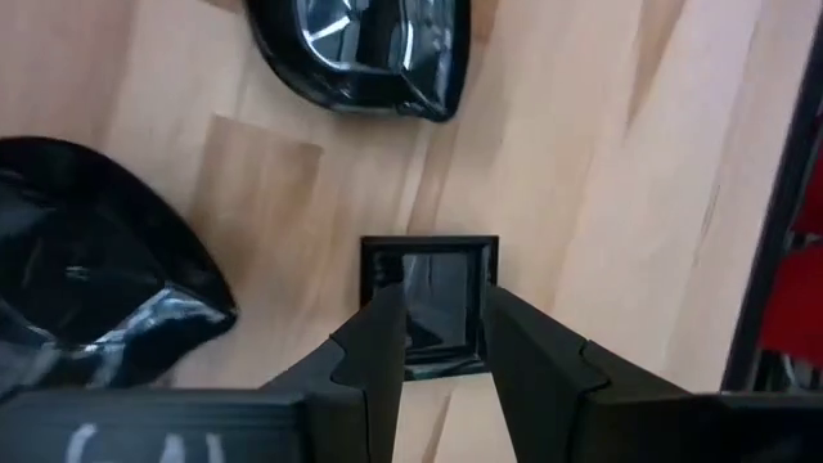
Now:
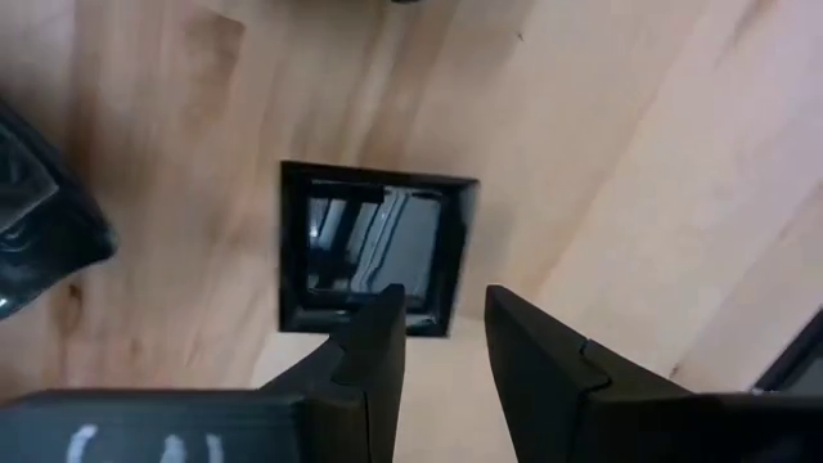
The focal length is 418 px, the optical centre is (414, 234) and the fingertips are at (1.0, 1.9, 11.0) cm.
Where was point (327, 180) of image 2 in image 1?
[388, 247]
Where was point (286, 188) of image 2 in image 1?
[363, 256]
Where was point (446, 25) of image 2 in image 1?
[456, 137]
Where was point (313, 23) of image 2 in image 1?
[370, 142]
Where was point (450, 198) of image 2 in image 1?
[477, 251]
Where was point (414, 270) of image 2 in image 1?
[458, 318]
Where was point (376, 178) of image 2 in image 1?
[423, 242]
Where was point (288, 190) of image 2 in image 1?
[360, 260]
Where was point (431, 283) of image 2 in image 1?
[470, 328]
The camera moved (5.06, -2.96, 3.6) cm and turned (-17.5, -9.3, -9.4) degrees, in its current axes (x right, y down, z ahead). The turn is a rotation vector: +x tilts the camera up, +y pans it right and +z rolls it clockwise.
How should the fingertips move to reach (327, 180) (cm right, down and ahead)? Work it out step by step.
Same point in image 1: (388, 247)
Lens distortion: small
Without the rotation = (388, 247) rotated by (17.5, 9.3, 9.4) degrees = (466, 118)
Parallax in x = 466 - 327 = 139 px
Pixels from centre = 466 - 414 = 52 px
Depth = (focal length × move right - pixels from centre × move ahead) / parallax = (418 × 5.06 - 52 × 3.6) / 139 = (2115.08 - 187.2) / 139 = 1927.88 / 139 = 13.9 cm
Right of the camera = (x - centre x) × depth / focal length = (327 - 414) × 13.9 / 418 = -2.9 cm
Down from the camera = (y - centre y) × depth / focal length = (180 - 234) × 13.9 / 418 = -1.8 cm
Offset = (right, down, depth) - fingertips = (-2.9, -1.8, 13.9) - (1.0, 1.9, 11.0) = (-3.9, -3.7, 2.9) cm
Is that point where the fingertips would close? no
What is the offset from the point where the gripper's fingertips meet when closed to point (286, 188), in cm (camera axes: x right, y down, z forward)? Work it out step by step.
Same point in image 1: (363, 256)
Lens distortion: small
Without the rotation = (363, 256) rotated by (17.5, 9.3, 9.4) degrees = (439, 123)
Parallax in x = 439 - 286 = 153 px
Pixels from centre = 439 - 414 = 25 px
Depth = (focal length × move right - pixels from centre × move ahead) / parallax = (418 × 5.06 - 25 × 3.6) / 153 = (2115.08 - 90) / 153 = 2025.08 / 153 = 13.2 cm
Right of the camera = (x - centre x) × depth / focal length = (286 - 414) × 13.2 / 418 = -4.0 cm
Down from the camera = (y - centre y) × depth / focal length = (188 - 234) × 13.2 / 418 = -1.5 cm
Offset = (right, down, depth) - fingertips = (-4.0, -1.5, 13.2) - (1.0, 1.9, 11.0) = (-5.0, -3.4, 2.2) cm
Is that point where the fingertips would close? no
